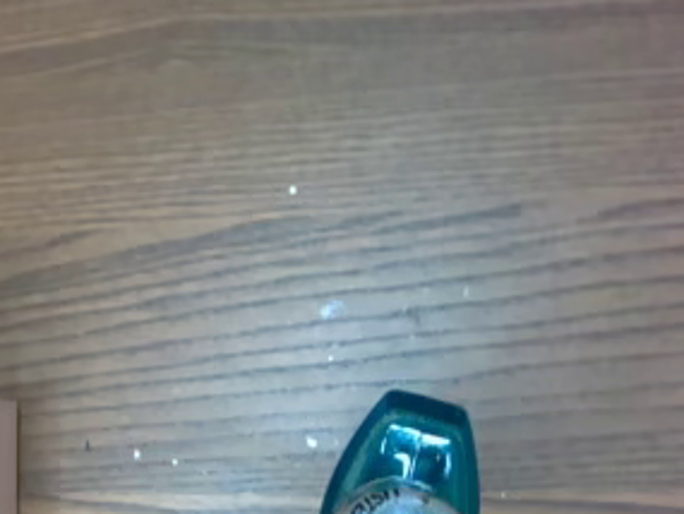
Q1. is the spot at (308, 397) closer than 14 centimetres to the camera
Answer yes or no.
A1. No.

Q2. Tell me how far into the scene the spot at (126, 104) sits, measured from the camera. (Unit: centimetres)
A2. 36.5 centimetres.

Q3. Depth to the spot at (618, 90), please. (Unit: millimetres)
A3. 358 millimetres.

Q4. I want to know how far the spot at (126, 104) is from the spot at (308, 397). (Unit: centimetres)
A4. 16.3 centimetres.

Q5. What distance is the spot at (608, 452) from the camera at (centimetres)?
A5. 32.4 centimetres.

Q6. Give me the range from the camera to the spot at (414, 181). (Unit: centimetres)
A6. 35.2 centimetres.

